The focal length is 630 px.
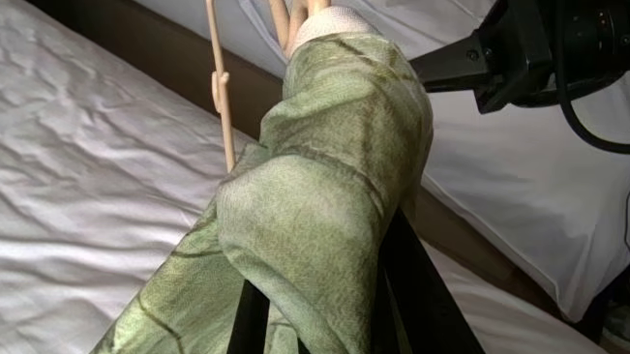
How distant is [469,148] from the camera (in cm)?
129.1

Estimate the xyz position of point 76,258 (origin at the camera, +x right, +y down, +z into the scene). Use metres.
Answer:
(-0.264, 0.090, 0.663)

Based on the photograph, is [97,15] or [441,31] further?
[97,15]

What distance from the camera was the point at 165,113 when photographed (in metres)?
0.894

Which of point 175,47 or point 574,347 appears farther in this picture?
point 175,47

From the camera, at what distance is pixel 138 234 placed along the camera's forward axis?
2.333ft

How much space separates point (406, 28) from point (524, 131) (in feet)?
0.985

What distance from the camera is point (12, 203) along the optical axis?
69.9 centimetres

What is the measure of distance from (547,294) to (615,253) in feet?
0.512

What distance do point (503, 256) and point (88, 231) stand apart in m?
0.942

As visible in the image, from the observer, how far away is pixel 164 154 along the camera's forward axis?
82.3 centimetres

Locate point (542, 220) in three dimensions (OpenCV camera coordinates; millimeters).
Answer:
(442, 87, 1264)

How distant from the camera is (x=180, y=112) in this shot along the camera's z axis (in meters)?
0.904

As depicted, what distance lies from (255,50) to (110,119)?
0.645m

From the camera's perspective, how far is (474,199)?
1323 mm

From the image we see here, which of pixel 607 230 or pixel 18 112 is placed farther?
pixel 607 230

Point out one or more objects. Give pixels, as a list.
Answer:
- shirt (318, 188)

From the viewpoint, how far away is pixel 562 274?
1284 millimetres
